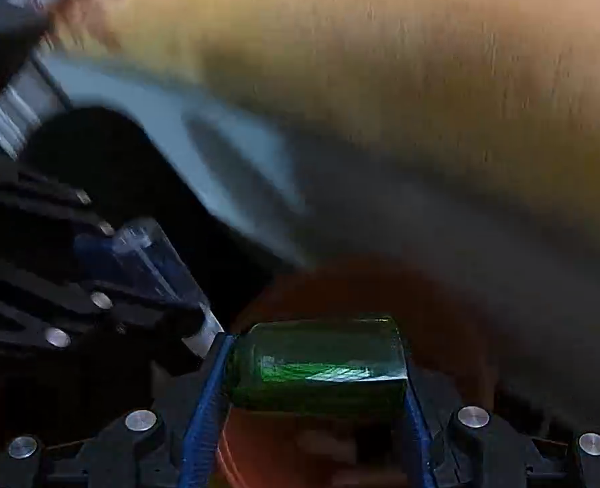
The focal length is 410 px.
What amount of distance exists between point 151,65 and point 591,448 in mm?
285

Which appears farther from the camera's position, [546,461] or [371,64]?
[371,64]

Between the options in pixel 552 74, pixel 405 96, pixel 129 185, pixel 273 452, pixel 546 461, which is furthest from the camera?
pixel 273 452

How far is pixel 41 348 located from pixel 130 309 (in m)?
0.041

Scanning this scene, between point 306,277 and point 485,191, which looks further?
point 306,277

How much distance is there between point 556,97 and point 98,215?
0.189m

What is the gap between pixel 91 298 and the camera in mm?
125

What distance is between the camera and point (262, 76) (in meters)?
0.185

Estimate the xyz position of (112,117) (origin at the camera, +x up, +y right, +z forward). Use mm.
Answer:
(99, -148, 290)

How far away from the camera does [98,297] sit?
0.420ft

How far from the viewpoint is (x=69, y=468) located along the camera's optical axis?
66 millimetres

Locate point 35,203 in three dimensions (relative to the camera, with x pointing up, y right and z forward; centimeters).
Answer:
(1.7, -11.1, 14.7)

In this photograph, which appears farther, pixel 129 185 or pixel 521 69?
pixel 129 185

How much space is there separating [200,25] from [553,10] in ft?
0.567

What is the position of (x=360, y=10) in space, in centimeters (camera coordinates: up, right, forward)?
(9.3, 2.4, 14.5)

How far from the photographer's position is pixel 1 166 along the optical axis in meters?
0.143

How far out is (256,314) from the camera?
1.177 feet

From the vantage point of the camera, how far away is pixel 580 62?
0.320 ft

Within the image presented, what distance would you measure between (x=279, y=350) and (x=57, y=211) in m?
0.119

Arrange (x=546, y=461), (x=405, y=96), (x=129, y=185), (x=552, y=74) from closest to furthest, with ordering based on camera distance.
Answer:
1. (x=546, y=461)
2. (x=552, y=74)
3. (x=405, y=96)
4. (x=129, y=185)

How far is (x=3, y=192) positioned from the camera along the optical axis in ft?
0.439

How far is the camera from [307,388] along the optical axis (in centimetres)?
9.6
